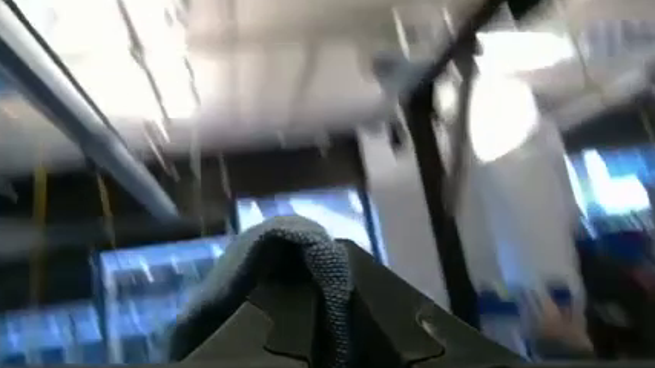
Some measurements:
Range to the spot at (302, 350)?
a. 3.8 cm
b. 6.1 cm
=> b. 6.1 cm
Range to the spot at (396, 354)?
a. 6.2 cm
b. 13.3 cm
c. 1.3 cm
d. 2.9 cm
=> a. 6.2 cm
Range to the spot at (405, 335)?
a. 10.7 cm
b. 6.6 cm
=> b. 6.6 cm
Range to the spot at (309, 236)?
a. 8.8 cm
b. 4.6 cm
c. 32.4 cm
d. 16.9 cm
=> a. 8.8 cm
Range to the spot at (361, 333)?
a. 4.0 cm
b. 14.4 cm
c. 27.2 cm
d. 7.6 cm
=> d. 7.6 cm
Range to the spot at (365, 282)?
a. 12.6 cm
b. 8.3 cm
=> b. 8.3 cm
